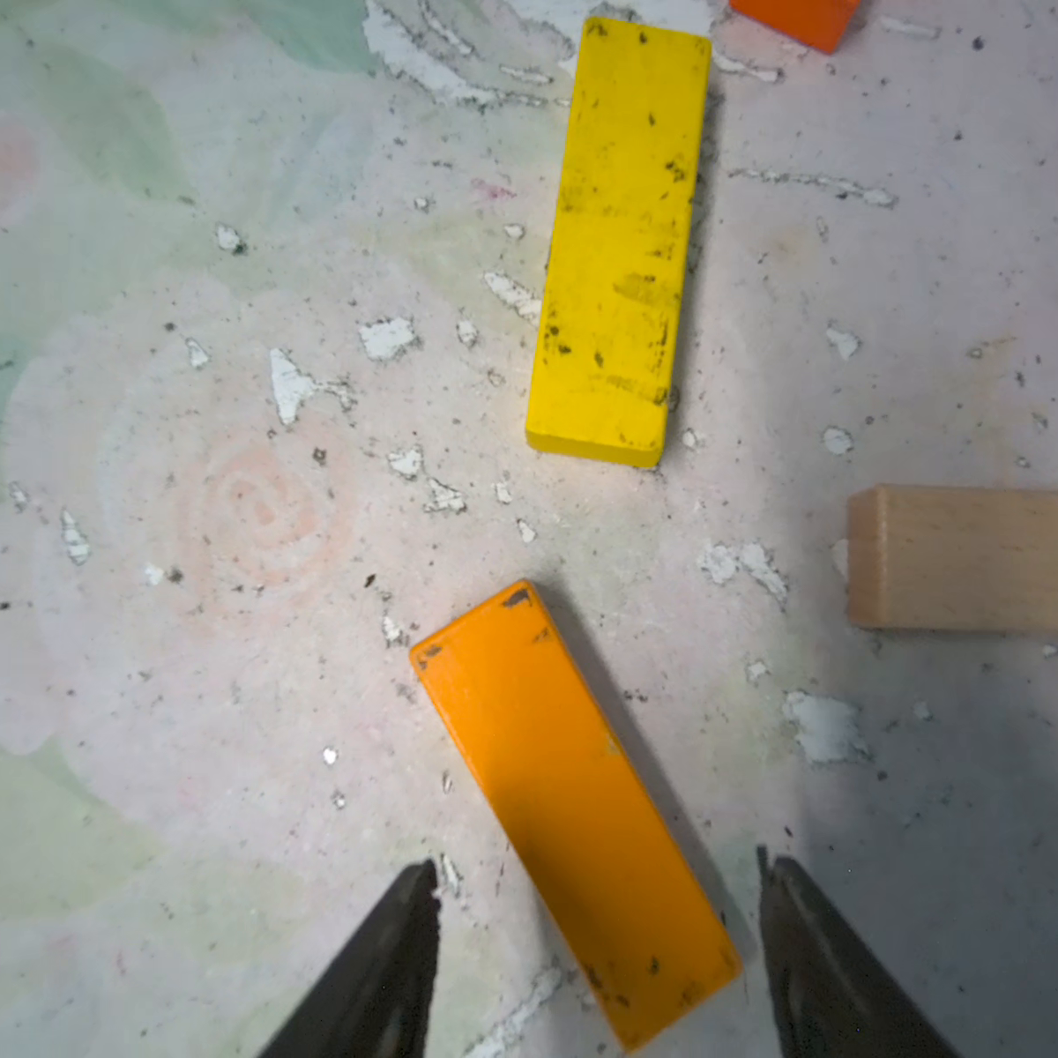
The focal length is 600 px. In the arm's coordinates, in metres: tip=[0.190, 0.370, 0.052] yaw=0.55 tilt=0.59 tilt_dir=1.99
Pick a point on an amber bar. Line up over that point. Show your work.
Amber bar: pixel (553, 788)
Going straight down, the gripper lands at: (576, 833)
Error right in the picture ≈ -0.005 m
Error up in the picture ≈ 0.008 m
Picture right, in the arm's axes = (cos(yaw), sin(yaw)) = (cos(0.55), sin(0.55)) = (0.853, 0.523)
Picture up, in the arm's axes = (-sin(yaw), cos(yaw)) = (-0.523, 0.853)
Move = error right × picture right + error up × picture up = -0.005 × (0.853, 0.523) + 0.008 × (-0.523, 0.853) = (-0.008, 0.004) m
New position = tip + move = (0.190, 0.370) + (-0.008, 0.004) = (0.182, 0.374) m
Distance to move = √((-0.008)² + 0.004²) = 0.009 m
Lined up before moving (within 0.02 m)? 0.009 < 0.02, so yes
